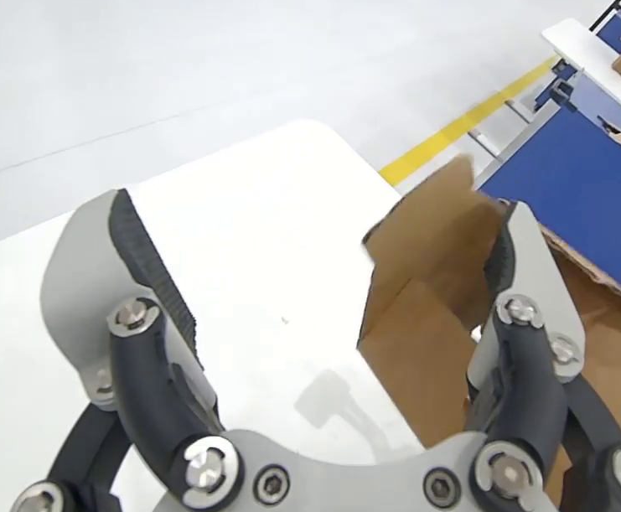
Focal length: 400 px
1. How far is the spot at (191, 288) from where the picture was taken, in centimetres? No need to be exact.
Approximately 45 cm
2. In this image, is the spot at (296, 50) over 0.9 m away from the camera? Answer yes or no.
Yes
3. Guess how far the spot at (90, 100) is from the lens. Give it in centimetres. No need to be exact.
Approximately 137 cm
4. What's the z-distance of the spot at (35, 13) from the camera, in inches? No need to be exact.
Approximately 58 in
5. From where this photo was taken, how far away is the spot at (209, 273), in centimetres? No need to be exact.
Approximately 46 cm
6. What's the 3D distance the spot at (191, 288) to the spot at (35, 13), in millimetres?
Approximately 1671 mm
